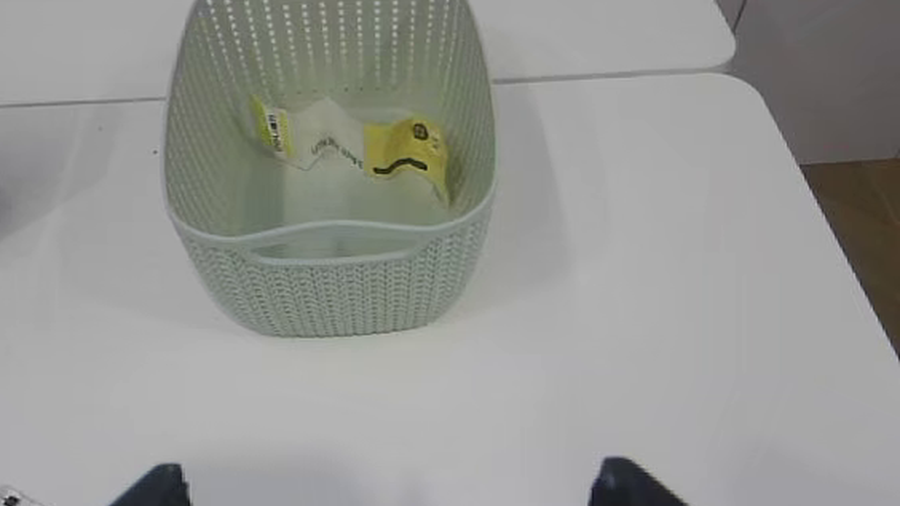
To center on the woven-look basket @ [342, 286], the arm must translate left.
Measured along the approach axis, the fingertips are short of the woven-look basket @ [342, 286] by 23.2 cm.
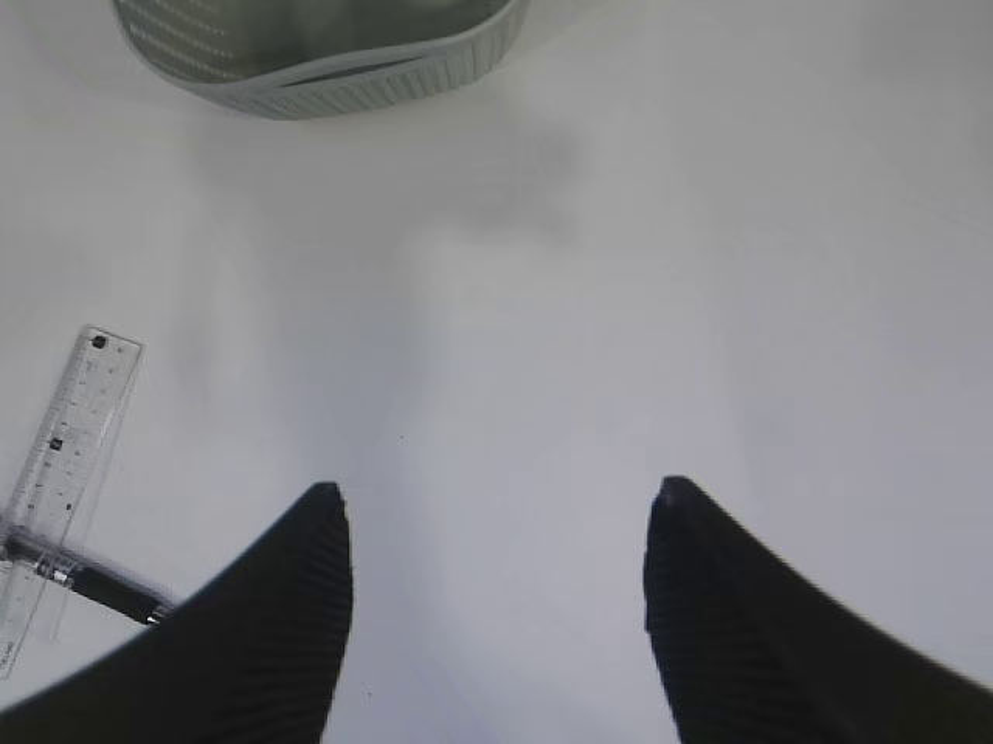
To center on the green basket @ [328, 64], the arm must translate left.
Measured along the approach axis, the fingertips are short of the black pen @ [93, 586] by 17.6 cm.
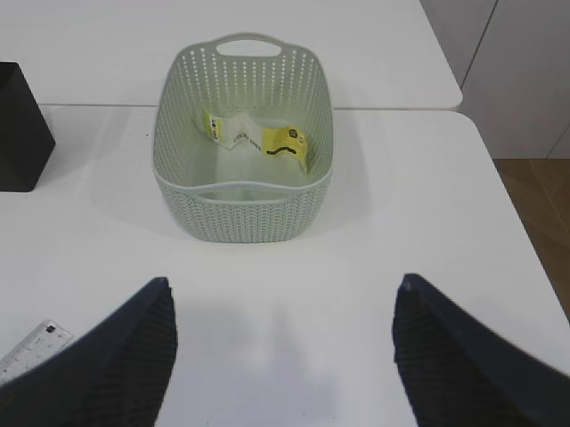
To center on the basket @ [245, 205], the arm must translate left.
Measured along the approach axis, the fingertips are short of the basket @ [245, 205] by 21.5 cm.
